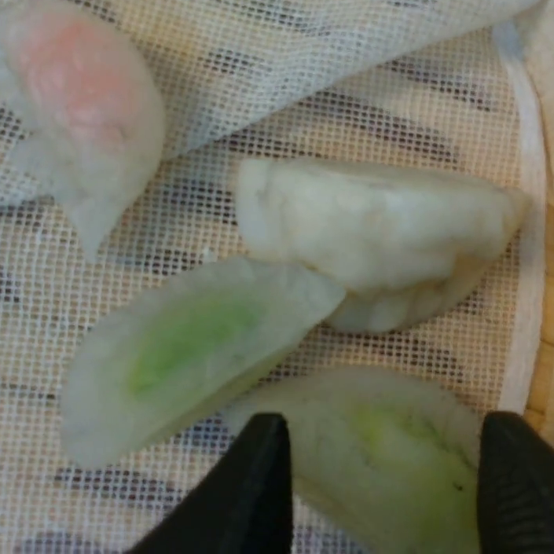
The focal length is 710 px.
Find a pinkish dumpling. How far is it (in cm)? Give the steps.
Position in the image: (53, 57)
Edges: (17, 145), (152, 80)
Size in pixels = √((152 - 17)² + (145 - 80)²) = 150 px
True size ≈ 2.7 cm
Distance from the camera = focal length · true size / size in pixels = 710 · 2.7 / 150 = 12.8 cm
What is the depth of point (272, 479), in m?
0.098
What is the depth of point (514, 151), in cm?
14.9
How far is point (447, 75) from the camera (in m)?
0.148
